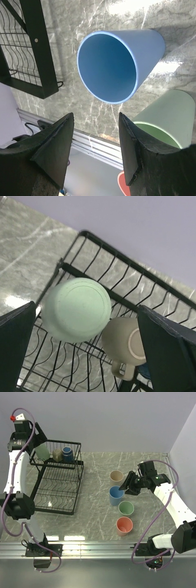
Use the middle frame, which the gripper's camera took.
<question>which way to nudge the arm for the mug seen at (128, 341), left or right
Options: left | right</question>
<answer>right</answer>
